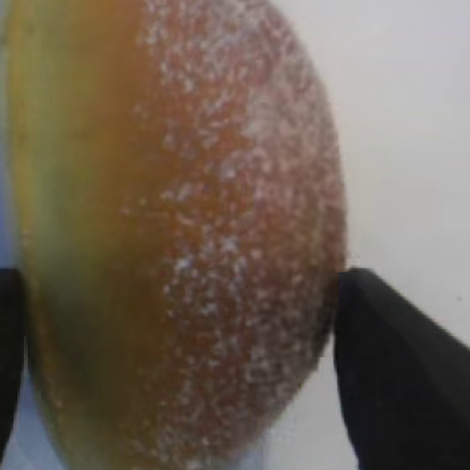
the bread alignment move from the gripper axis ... left 0.00 metres, up 0.04 metres
